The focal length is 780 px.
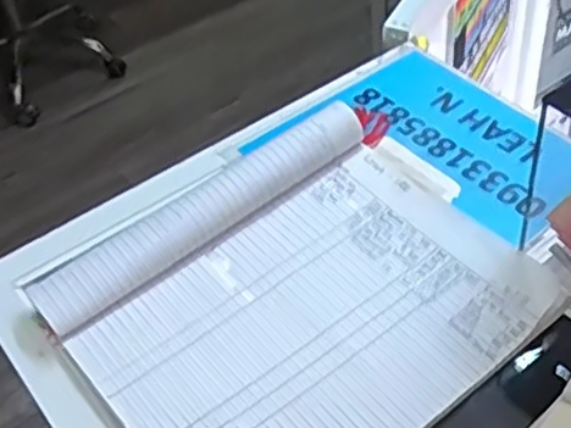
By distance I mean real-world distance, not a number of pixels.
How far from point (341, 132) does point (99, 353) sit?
22.2cm

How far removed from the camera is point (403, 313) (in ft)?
1.548

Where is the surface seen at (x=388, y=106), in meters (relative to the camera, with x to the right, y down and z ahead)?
(0.082, -0.085, 0.621)

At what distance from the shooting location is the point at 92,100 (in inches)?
97.35

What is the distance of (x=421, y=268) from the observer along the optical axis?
0.493 meters

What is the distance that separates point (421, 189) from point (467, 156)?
6.2 centimetres

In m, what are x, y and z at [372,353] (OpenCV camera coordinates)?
(0.051, 0.082, 0.456)

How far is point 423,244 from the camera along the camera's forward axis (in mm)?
506

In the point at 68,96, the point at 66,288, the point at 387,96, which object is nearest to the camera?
the point at 66,288

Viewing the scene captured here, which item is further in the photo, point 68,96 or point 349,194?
point 68,96

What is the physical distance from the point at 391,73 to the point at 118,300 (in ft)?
0.985

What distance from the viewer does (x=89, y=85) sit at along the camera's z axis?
98.40 inches

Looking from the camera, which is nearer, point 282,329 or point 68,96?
point 282,329

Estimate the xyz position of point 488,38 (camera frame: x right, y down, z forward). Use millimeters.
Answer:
(263, -227, 1004)

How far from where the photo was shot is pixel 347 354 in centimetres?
45.6

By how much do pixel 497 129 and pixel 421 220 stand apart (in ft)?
0.390

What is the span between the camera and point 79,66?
8.441 ft

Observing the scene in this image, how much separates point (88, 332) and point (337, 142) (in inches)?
8.31

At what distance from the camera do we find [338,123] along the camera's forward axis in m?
0.556

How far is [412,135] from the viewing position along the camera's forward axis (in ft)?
1.955

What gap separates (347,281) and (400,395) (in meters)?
0.086

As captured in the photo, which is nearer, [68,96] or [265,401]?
[265,401]

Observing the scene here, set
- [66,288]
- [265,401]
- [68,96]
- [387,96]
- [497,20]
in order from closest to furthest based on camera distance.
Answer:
1. [265,401]
2. [66,288]
3. [387,96]
4. [497,20]
5. [68,96]
